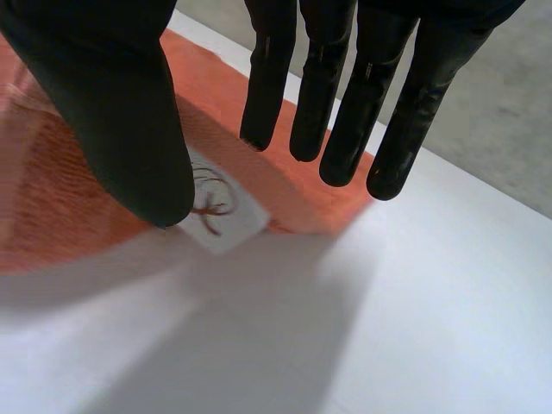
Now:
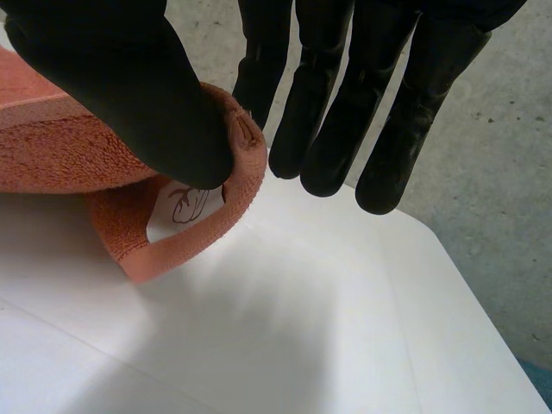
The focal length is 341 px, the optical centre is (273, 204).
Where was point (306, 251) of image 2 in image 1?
[471, 274]
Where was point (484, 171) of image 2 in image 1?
out of view
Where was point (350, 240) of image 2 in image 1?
[515, 263]
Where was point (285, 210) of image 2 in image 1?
[441, 219]
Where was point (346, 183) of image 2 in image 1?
[495, 186]
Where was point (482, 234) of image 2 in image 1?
out of view
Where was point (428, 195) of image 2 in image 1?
out of view
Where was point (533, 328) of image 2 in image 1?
out of view
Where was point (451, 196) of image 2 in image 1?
out of view
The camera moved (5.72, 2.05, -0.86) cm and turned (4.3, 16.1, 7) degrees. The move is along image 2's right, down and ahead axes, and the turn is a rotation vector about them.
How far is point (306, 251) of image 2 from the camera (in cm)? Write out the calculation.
In image 1: (471, 274)
Lens distortion: small
With the camera's turn undone = (471, 274) rotated by (-4.3, -16.1, -7) degrees = (368, 275)
Shift in x = 368 − 306 = 62 px
Pixels from centre = 368 − 273 = 95 px
Depth = (focal length × move right − pixels from centre × move ahead) ÷ shift = (341 × 5.72 − 95 × (-0.86)) ÷ 62 = (1950.52 − (-81.7)) ÷ 62 = 2032.22 ÷ 62 = 32.8 cm
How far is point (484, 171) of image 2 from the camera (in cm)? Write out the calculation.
In image 1: out of view, so can't triangulate
Estimated depth ≈ 60.7 cm
